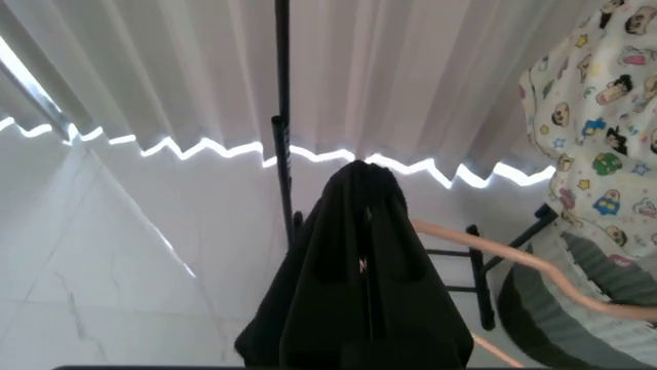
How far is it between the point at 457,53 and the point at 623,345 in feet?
3.082

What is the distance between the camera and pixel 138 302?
3.789 feet

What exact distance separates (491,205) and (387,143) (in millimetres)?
531

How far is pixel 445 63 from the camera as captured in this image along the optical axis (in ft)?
3.708

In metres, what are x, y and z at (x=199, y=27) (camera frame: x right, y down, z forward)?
(-0.408, -0.510, 1.067)

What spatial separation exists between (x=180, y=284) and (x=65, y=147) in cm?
84.6

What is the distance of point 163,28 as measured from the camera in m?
1.077

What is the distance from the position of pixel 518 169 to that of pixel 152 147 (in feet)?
5.401

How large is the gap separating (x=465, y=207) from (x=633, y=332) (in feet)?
2.387

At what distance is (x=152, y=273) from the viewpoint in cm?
121.3

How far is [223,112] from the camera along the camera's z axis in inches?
54.07

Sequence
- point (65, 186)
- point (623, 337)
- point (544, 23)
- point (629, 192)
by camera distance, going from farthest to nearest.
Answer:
point (65, 186) > point (544, 23) > point (623, 337) > point (629, 192)

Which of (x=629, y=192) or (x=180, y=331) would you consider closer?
(x=629, y=192)

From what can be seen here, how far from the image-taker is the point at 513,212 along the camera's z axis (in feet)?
4.781

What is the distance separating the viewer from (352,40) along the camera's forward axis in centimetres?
110.4

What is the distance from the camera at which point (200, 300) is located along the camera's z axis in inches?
46.41

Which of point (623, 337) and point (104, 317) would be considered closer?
point (623, 337)

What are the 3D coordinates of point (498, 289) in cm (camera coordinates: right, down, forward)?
(64.3, 38.7, 124.2)

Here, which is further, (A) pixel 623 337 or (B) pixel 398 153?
(B) pixel 398 153

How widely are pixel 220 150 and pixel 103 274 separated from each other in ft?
2.158

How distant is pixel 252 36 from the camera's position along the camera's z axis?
1.092 metres

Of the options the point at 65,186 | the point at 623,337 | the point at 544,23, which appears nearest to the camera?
the point at 623,337

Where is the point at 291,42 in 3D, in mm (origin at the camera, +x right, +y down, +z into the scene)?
(-119, -481, 1120)
